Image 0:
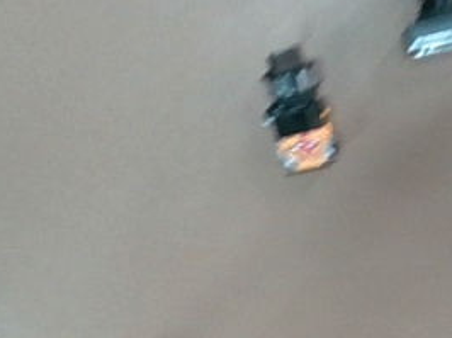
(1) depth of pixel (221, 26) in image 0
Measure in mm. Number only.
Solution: 442
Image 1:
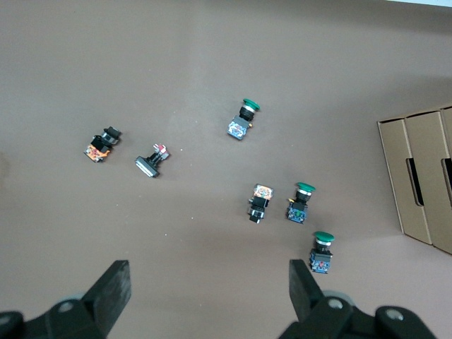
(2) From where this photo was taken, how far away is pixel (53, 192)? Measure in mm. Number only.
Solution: 581
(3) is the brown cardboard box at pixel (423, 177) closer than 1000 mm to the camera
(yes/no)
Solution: yes
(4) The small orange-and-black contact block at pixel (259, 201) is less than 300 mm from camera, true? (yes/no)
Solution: no
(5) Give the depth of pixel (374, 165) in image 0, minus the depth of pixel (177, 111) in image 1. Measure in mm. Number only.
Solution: -120
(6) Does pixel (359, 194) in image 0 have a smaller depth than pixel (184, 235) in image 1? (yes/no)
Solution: yes
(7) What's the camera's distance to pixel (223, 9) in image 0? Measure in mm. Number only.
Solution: 439
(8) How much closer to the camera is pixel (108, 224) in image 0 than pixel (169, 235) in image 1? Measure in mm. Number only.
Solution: 87
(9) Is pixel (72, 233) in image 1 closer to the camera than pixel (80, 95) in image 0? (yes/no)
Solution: no
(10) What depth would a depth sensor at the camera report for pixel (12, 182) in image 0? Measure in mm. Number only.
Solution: 498
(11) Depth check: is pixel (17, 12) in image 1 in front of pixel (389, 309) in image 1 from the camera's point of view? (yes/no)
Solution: no
